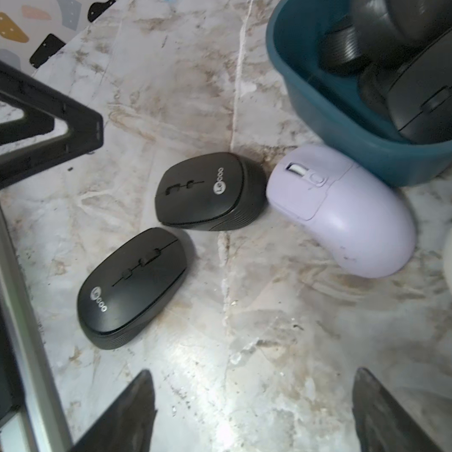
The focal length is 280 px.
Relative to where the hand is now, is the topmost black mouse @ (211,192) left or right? left
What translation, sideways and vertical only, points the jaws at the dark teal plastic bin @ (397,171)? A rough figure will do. right by 0.09 metres and up by 0.04 metres
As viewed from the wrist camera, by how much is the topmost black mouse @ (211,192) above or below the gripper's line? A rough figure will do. up by 0.01 metres
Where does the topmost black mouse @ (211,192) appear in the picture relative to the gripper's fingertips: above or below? above
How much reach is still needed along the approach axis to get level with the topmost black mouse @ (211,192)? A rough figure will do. approximately 0.14 metres
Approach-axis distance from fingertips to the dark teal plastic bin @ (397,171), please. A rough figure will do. approximately 0.11 metres
